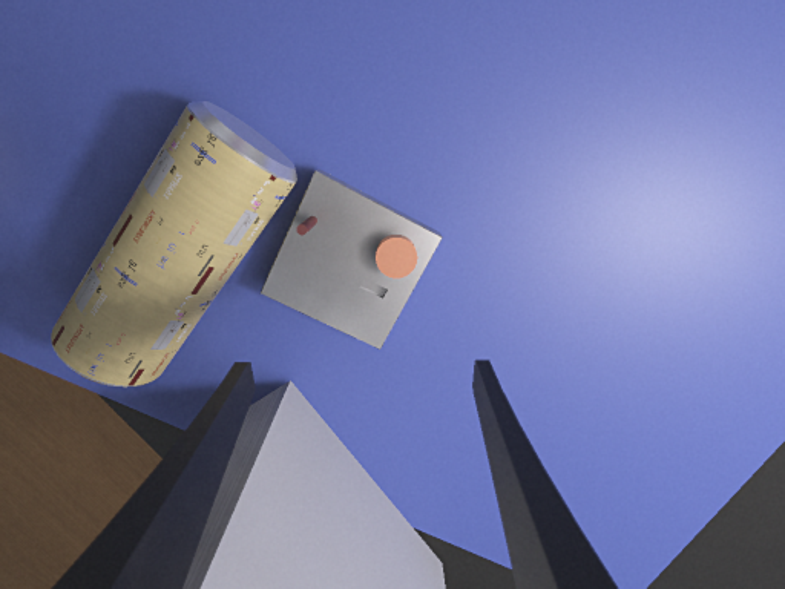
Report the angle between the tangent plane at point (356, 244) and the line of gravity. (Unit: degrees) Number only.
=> 90
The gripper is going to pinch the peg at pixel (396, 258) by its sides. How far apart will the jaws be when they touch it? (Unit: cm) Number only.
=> 2.0
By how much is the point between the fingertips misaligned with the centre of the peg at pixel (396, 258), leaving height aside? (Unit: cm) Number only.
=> 2.4
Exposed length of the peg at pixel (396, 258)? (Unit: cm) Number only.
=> 0.9
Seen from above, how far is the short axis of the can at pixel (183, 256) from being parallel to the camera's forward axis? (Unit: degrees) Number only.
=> 52
